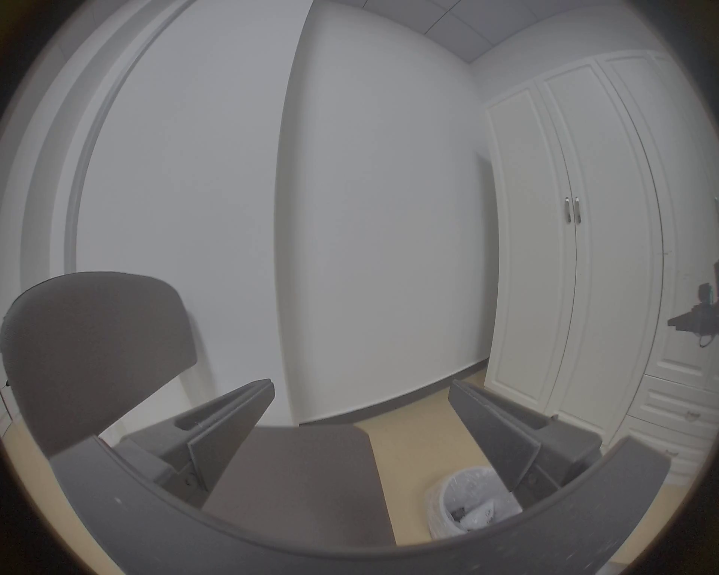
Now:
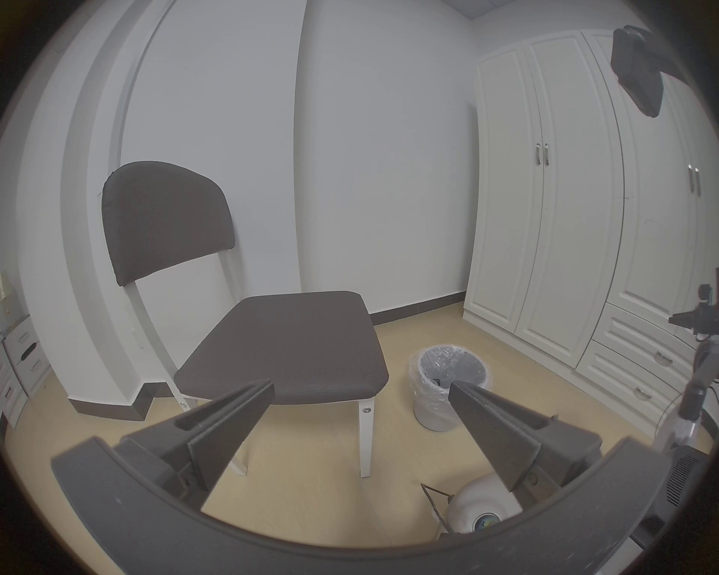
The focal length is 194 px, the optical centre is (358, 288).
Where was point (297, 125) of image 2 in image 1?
[288, 185]
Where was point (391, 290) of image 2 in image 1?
[401, 375]
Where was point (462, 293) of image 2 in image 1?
[480, 365]
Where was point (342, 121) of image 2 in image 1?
[342, 180]
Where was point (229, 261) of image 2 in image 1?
[192, 376]
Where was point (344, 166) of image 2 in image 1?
[345, 235]
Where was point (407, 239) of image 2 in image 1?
[419, 316]
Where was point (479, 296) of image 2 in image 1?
[503, 375]
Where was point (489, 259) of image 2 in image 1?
[514, 334]
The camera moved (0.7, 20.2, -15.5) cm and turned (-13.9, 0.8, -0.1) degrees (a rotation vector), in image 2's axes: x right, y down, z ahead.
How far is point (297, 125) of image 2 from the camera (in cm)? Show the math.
Same point in image 1: (288, 185)
Lens distortion: too large to triangulate
Depth by eye ~ 69.0 cm
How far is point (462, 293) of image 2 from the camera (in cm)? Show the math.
Same point in image 1: (480, 365)
Lens distortion: too large to triangulate
Depth by eye ~ 151.3 cm
